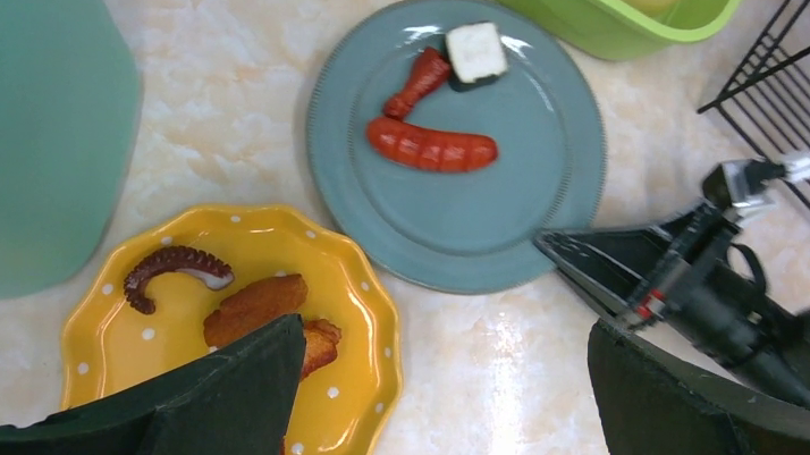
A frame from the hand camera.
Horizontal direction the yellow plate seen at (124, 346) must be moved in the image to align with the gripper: right.
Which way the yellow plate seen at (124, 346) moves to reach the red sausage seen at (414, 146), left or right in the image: right.
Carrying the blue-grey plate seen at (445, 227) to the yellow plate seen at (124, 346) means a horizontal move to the left in the frame.
